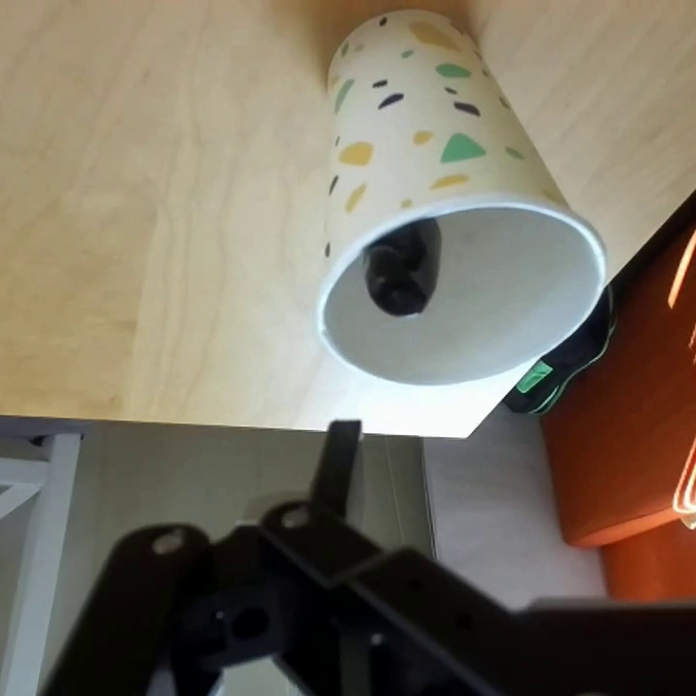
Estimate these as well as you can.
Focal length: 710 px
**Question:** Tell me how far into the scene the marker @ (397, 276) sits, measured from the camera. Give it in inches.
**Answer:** About 6.8 inches.

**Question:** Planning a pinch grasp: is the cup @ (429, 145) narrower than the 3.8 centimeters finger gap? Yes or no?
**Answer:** no

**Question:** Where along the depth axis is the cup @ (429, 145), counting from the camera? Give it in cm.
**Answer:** Roughly 19.5 centimeters from the viewpoint.

